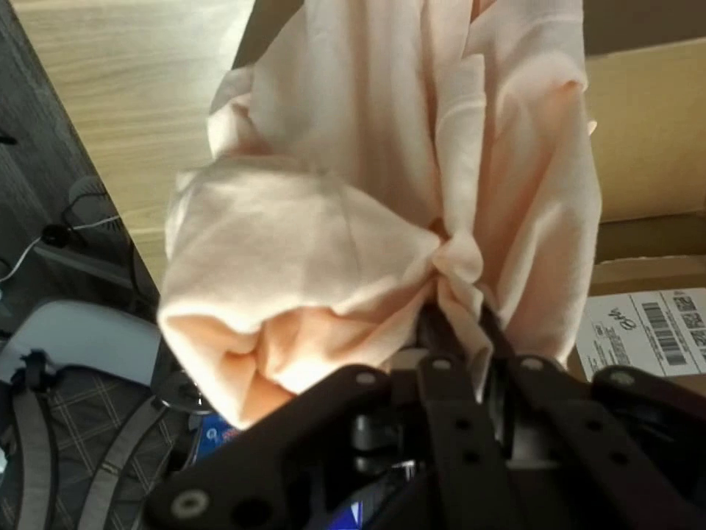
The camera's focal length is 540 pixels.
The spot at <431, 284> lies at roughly 160 mm from the camera.
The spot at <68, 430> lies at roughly 1247 mm from the camera.
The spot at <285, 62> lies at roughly 181 mm from the camera.
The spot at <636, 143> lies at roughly 601 mm from the camera.
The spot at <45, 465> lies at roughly 1219 mm from the camera.
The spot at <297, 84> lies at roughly 181 mm from the camera.
